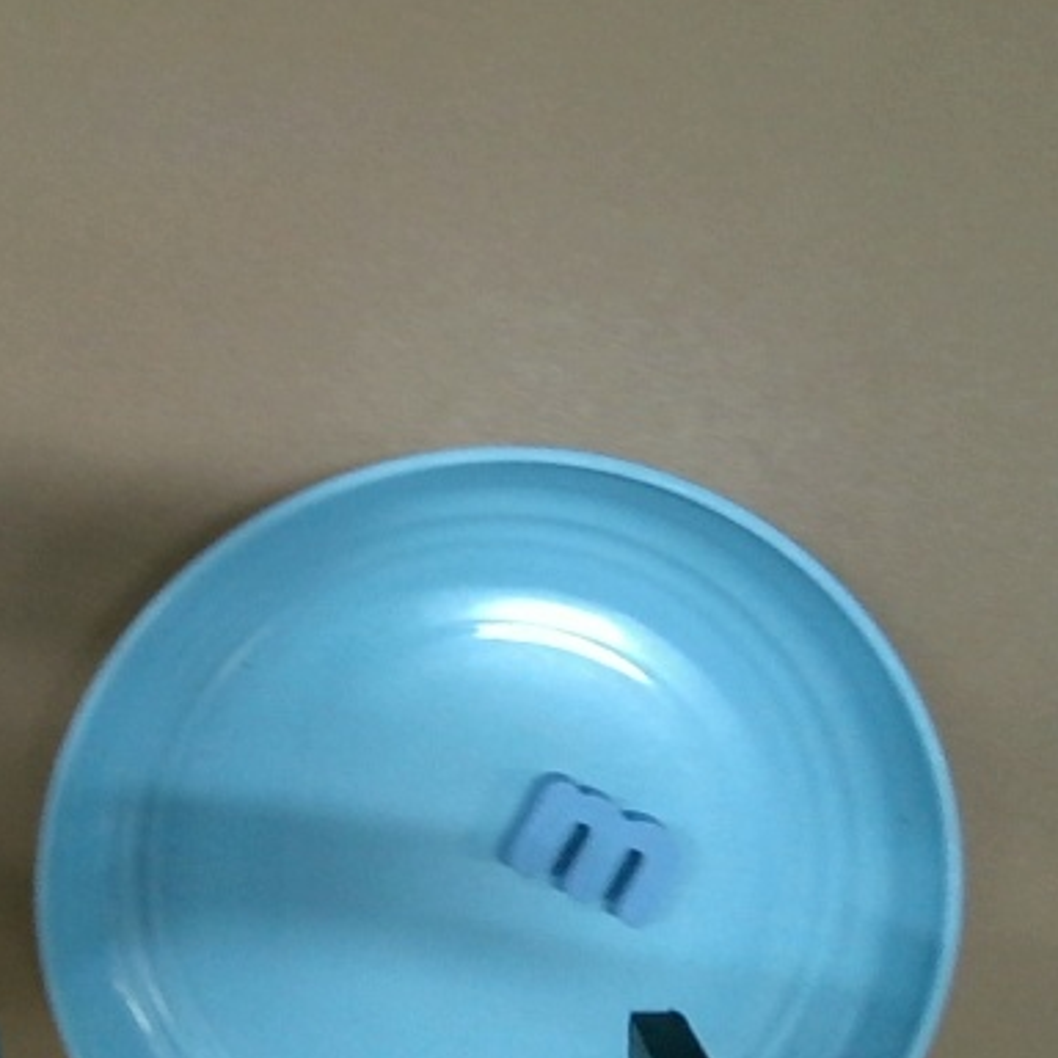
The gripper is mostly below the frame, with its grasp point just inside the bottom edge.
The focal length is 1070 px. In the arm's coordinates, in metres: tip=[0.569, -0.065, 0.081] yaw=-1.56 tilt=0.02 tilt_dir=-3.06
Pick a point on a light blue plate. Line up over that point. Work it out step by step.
Light blue plate: at (216, 803)
Where the gripper would land: (334, 854)
Gap right in the image ≈ -0.026 m
Gap up in the image ≈ 0.013 m
Image right, in the arm's axes = (cos(yaw), sin(yaw)) = (cos(-1.56), sin(-1.56)) = (0.011, -1.000)
Image up, in the arm's axes = (-sin(yaw), cos(yaw)) = (1.000, 0.011)
Move = gap right × image right + gap up × image up = -0.026 × (0.011, -1.000) + 0.013 × (1.000, 0.011) = (0.013, 0.026) m
Target = tip + move = (0.569, -0.065) + (0.013, 0.026) = (0.582, -0.039) m
Length of the move = √(0.013² + 0.026²) = 0.029 m
Lined up before the move (within 0.02 m)? 0.029 ≥ 0.02, so no
